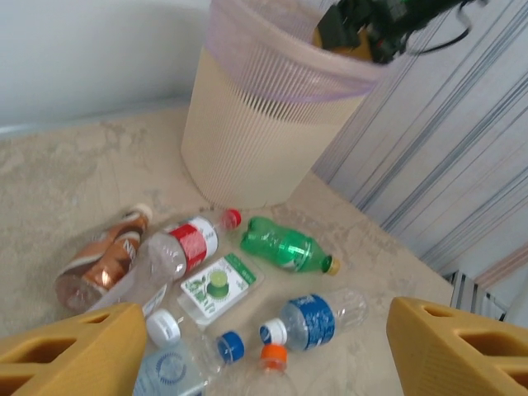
So, the green bottle @ [292, 251] or the brown bottle @ [103, 261], which would you say is farther from the gripper's fingertips?

the green bottle

Spatially speaking, is the gripper on the right-hand side of the green-and-white label?

yes

Would a 11 cm advance along the gripper axis leave the fingertips short of the level of the green-and-white label?

yes

